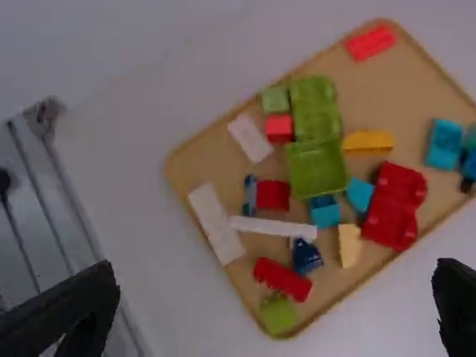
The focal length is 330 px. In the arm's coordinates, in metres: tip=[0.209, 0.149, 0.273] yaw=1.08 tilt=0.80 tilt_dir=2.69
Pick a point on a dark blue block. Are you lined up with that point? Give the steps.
Dark blue block: at (307, 257)
Where the gripper would land, going straight down: (288, 277)
Error right in the picture: about 0.021 m
Error up in the picture: about 0.019 m
Picture right, in the arm's axes = (cos(yaw), sin(yaw)) = (cos(1.08), sin(1.08)) = (0.471, 0.882)
Picture up, in the arm's axes = (-sin(yaw), cos(yaw)) = (-0.882, 0.471)
Move = error right * picture right + error up * picture up = 0.021 * (0.471, 0.882) + 0.019 * (-0.882, 0.471) = (-0.007, 0.027) m
Target = tip + move = (0.209, 0.149) + (-0.007, 0.027) = (0.202, 0.176) m
Length of the move = sqrt((-0.007)^2 + 0.027^2) = 0.028 m
Lined up (within 0.02 m)? 0.028 >= 0.02, so no
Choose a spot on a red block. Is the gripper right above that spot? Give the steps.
Red block: at (284, 278)
Where the gripper would land, going straight down: (288, 277)
Error right in the picture: about -0.004 m
Error up in the picture: about -0.002 m
Picture right, in the arm's axes = (cos(yaw), sin(yaw)) = (cos(1.08), sin(1.08)) = (0.471, 0.882)
Picture up, in the arm's axes = (-sin(yaw), cos(yaw)) = (-0.882, 0.471)
Move = error right * picture right + error up * picture up = -0.004 * (0.471, 0.882) + (-0.002) * (-0.882, 0.471) = (0.000, -0.004) m
Target = tip + move = (0.209, 0.149) + (0.000, -0.004) = (0.209, 0.145) m
Length of the move = sqrt(0.000^2 + (-0.004)^2) = 0.004 m
Lined up (within 0.02 m)? 0.004 < 0.02, so yes
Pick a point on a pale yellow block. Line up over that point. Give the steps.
Pale yellow block: at (350, 245)
Where the gripper would land, going straight down: (288, 277)
Error right in the picture: about 0.070 m
Error up in the picture: about 0.033 m
Picture right, in the arm's axes = (cos(yaw), sin(yaw)) = (cos(1.08), sin(1.08)) = (0.471, 0.882)
Picture up, in the arm's axes = (-sin(yaw), cos(yaw)) = (-0.882, 0.471)
Move = error right * picture right + error up * picture up = 0.070 * (0.471, 0.882) + 0.033 * (-0.882, 0.471) = (0.004, 0.077) m
Target = tip + move = (0.209, 0.149) + (0.004, 0.077) = (0.213, 0.226) m
Length of the move = sqrt(0.004^2 + 0.077^2) = 0.077 m
Lined up before the move (within 0.02 m)? 0.077 >= 0.02, so no
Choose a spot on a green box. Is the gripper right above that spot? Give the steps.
Green box: at (317, 170)
Where the gripper would land, going straight down: (288, 277)
Error right in the picture: about 0.037 m
Error up in the picture: about 0.118 m
Picture right, in the arm's axes = (cos(yaw), sin(yaw)) = (cos(1.08), sin(1.08)) = (0.471, 0.882)
Picture up, in the arm's axes = (-sin(yaw), cos(yaw)) = (-0.882, 0.471)
Move = error right * picture right + error up * picture up = 0.037 * (0.471, 0.882) + 0.118 * (-0.882, 0.471) = (-0.087, 0.088) m
Target = tip + move = (0.209, 0.149) + (-0.087, 0.088) = (0.122, 0.237) m
Length of the move = sqrt((-0.087)^2 + 0.088^2) = 0.124 m
Lined up (within 0.02 m)? 0.124 >= 0.02, so no
